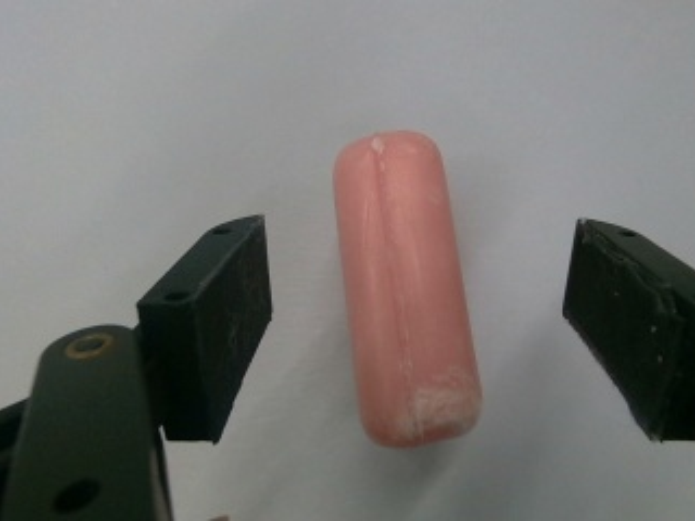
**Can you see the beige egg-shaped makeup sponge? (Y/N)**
N

